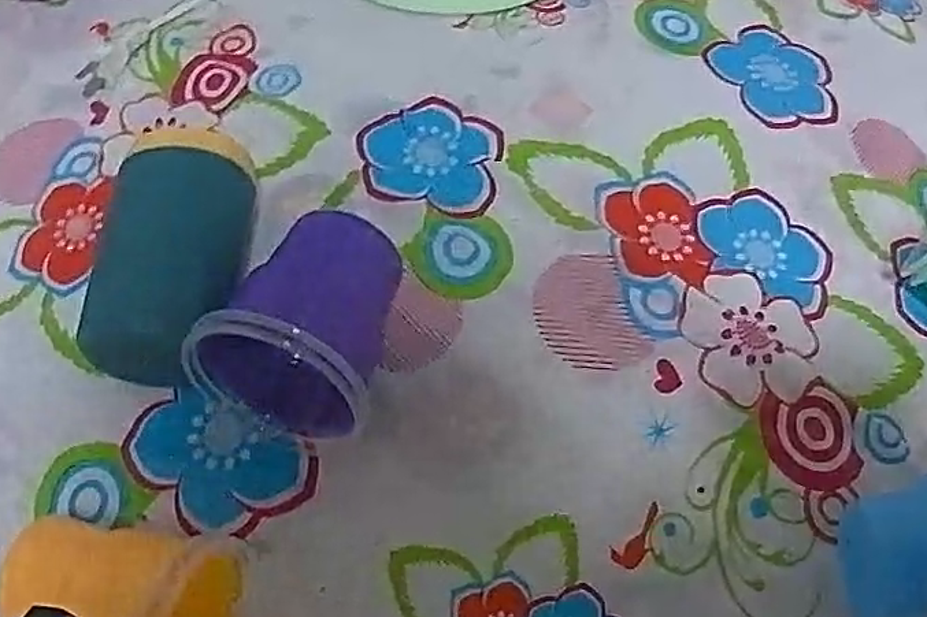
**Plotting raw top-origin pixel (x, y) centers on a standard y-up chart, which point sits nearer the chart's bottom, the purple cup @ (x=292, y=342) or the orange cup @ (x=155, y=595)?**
the purple cup

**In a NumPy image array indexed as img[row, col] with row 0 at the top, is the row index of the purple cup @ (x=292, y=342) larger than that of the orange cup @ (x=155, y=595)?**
no

